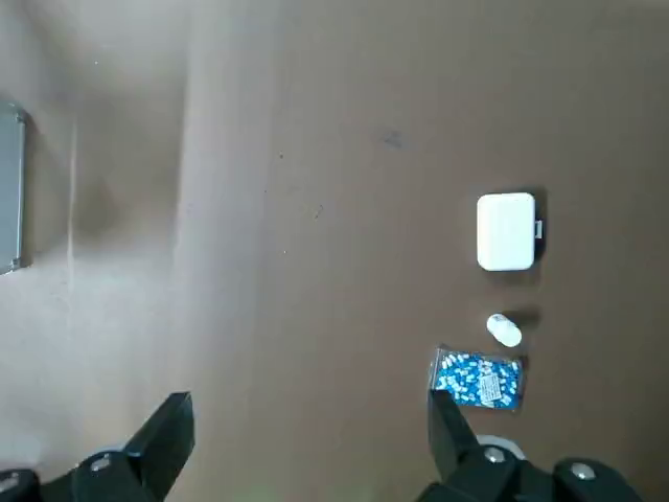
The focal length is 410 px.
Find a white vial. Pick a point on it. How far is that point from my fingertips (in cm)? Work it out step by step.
Where the fingertips would meet: pixel (313, 394), depth ≈ 15.6 cm
White vial: pixel (500, 326), depth ≈ 58.2 cm
Ahead = object depth − fingertip depth = 58.2 − 15.6 = 42.6 cm
Right of the fingertips ≈ 24.6 cm
Down from the fingertips ≈ 5.2 cm
Total distance = √(ahead² + right² + down²) = √(42.6² + 24.6² + 5.2²) = 49.5 cm
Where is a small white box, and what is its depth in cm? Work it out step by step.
Location: (505, 214)
Opposite edges: (505, 194), (505, 270)
Span in the image = 270 − 194 = 76 px
Physical span ≈ 10.7 cm
Distance = focal length × physical span ÷ span in the image = 410 × 10.7 ÷ 76 = 57.7 cm
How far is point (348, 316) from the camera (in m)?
0.623
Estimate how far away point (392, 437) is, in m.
0.649
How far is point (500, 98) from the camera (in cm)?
57.0
